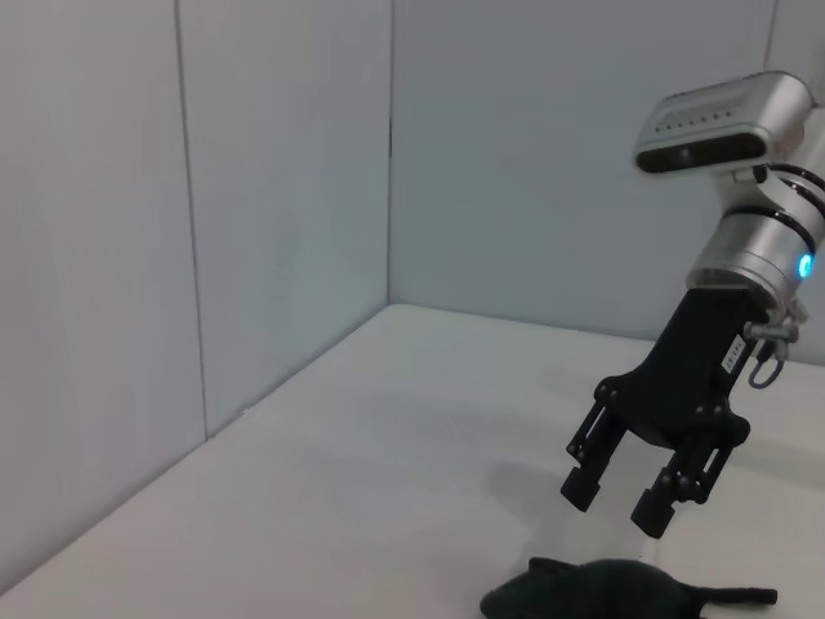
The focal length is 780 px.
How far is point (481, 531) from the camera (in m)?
0.572
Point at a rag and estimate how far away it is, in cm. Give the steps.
Position in the image: (593, 595)
Opposite edges: (495, 588), (768, 588)
Span in the image = 768 − 495 = 273 px
Actual span ≈ 18.1 cm
Distance = focal length × actual span / span in the image = 780 × 18.1 / 273 = 51.7 cm
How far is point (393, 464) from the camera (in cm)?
65.5
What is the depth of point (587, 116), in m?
0.872
